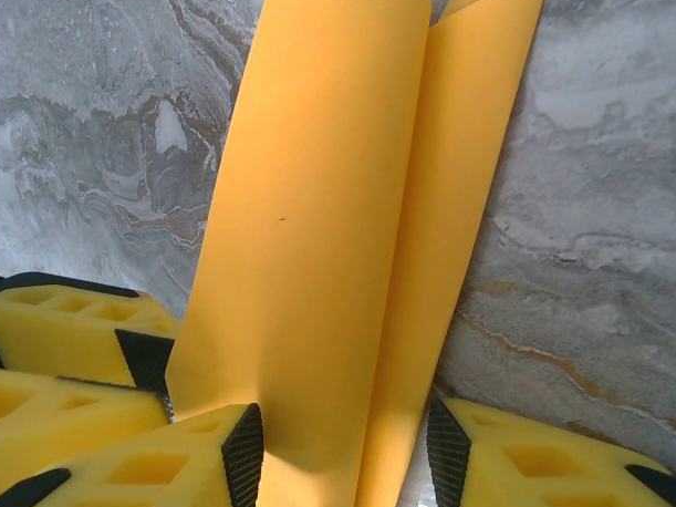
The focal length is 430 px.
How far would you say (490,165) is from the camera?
0.07 m

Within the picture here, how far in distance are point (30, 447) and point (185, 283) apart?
3.56 inches

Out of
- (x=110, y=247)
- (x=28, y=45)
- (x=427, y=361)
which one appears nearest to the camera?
(x=427, y=361)

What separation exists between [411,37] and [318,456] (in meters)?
0.09

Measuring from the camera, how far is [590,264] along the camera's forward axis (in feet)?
0.23

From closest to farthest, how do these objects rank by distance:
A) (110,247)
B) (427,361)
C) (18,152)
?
(427,361), (110,247), (18,152)

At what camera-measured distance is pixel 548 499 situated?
5.6 centimetres

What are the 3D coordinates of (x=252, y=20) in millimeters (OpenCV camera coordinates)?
(-22, -60, 112)

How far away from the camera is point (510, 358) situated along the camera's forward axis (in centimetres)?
8.1

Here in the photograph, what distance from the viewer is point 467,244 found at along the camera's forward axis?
80 mm

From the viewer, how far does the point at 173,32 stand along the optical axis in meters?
0.14

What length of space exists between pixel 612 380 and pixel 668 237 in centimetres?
2.5

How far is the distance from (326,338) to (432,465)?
3.9cm

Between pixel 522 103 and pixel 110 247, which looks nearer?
pixel 522 103

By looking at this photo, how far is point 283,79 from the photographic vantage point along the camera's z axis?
84 mm

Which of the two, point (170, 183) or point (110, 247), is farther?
point (110, 247)

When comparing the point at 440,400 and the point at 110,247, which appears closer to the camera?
the point at 440,400

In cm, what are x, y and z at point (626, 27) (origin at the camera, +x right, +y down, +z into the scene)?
(4.1, -3.2, 6.1)

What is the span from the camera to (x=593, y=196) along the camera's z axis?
0.07 metres

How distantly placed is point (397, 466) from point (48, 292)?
108 mm

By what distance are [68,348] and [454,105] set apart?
110 mm

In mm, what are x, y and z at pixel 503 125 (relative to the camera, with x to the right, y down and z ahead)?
(28, -22, 73)

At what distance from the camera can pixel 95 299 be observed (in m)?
0.12
